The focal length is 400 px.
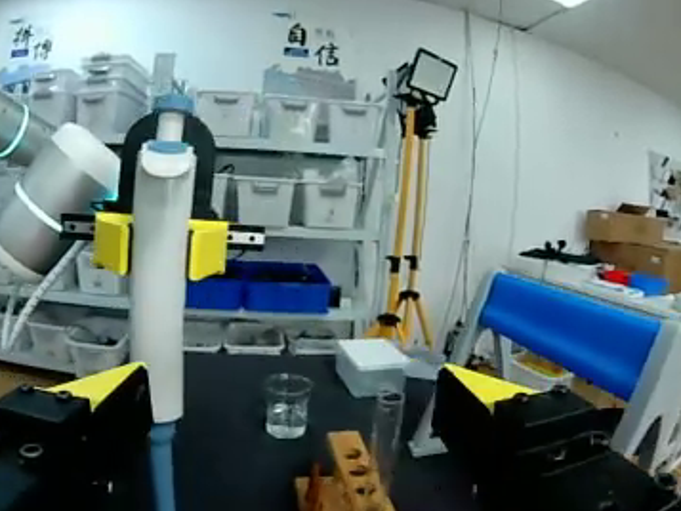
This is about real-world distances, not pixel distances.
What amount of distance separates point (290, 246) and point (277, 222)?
24.62 inches

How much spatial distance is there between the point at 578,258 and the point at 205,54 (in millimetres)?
2651

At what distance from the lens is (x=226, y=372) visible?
2.438 ft

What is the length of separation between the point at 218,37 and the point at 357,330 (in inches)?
81.73

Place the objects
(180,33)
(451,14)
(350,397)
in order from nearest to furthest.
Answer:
(350,397) → (180,33) → (451,14)

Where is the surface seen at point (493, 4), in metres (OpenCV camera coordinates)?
(1.182, -1.801, 2.393)

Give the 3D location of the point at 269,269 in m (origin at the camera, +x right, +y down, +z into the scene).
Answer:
(-0.420, 0.086, 2.383)

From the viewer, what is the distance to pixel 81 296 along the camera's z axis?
1749 millimetres

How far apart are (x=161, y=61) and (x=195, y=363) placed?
5.247 ft

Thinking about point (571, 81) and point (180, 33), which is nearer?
point (180, 33)

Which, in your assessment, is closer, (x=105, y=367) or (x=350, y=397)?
(x=350, y=397)

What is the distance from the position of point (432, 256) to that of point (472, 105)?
112.7cm

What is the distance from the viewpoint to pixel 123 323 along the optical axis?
2008 millimetres

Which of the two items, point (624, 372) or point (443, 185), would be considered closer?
point (624, 372)

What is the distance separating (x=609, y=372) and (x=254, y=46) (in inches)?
100.86

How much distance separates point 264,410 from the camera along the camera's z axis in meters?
0.617

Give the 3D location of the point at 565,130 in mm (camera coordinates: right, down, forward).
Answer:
(1942, -1010, 2920)

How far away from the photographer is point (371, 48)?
2.443 meters

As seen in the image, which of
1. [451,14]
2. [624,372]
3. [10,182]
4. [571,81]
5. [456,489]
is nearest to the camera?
[624,372]

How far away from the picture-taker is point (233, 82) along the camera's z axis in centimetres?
227.3

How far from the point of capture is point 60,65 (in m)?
1.966

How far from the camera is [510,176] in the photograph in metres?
2.829

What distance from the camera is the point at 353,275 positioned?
2.592 metres
